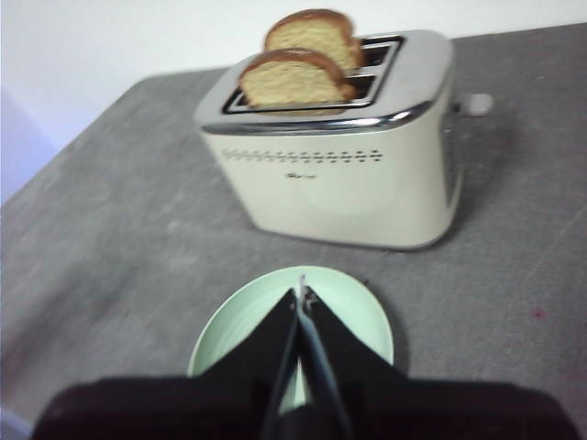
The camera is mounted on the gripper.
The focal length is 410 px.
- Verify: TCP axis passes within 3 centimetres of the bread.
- no
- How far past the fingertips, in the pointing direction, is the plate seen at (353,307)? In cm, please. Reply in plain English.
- It's 24.0 centimetres.
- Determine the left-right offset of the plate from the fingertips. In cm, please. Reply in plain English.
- Estimate: 5.4 centimetres right.
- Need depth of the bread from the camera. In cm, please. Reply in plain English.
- I'd say 36.8 centimetres.
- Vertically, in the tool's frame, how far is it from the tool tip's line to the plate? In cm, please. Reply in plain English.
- Shift 16.2 centimetres down to line up.
